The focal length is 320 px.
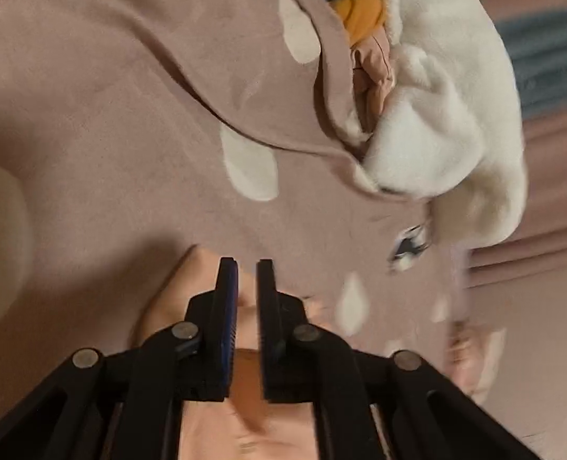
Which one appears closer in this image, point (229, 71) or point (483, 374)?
point (229, 71)

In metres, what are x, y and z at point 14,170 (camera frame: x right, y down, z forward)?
(-0.102, -0.019, 0.090)

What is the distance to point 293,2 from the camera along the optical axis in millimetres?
218

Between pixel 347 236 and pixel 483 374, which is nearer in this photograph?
pixel 347 236

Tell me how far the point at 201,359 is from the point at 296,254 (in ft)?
0.606

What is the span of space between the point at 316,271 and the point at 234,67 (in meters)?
0.178

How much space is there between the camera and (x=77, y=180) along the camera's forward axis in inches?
4.53

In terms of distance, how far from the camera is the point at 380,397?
0.234 feet

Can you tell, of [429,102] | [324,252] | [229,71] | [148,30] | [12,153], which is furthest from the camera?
[429,102]

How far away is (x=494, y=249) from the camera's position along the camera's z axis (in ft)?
4.457

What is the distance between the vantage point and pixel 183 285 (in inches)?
6.19

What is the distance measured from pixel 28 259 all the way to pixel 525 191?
1.855 ft

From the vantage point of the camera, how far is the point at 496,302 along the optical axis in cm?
138.9

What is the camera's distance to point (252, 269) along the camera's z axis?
0.684ft

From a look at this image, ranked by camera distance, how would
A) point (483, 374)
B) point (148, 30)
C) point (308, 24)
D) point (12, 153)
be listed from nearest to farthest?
point (12, 153), point (148, 30), point (308, 24), point (483, 374)

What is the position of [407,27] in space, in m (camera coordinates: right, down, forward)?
(0.158, -0.237, 0.315)

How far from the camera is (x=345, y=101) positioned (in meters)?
0.303

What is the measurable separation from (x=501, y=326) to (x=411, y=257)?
127.0 centimetres

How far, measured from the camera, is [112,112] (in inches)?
5.13

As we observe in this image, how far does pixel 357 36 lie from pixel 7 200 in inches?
13.56

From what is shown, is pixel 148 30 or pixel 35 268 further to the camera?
pixel 148 30

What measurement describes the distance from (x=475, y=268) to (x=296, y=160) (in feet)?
5.141

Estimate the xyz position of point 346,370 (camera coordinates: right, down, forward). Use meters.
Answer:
(0.015, 0.032, 0.068)
